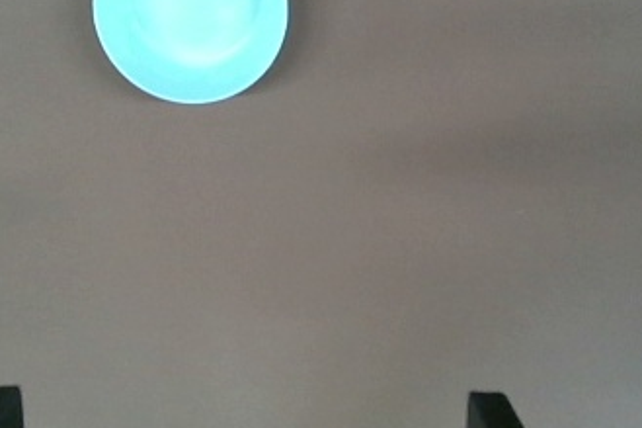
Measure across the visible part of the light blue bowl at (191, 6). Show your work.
Physical size ~ 12.1 cm
Endpoints: (92, 6), (287, 6)
Size in the image = 287 - 92 = 195 px
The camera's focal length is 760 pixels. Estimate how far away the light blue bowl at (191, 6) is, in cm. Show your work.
Distance from the camera = focal length * physical size / size in the image = 760 * 12.1 / 195 = 47.2 cm
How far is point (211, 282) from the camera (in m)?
0.58
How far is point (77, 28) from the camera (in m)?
0.51
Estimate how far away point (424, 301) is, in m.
0.60
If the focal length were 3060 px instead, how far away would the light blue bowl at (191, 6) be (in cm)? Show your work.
Distance from the camera = focal length * physical size / size in the image = 3060 * 12.1 / 195 = 189.9 cm
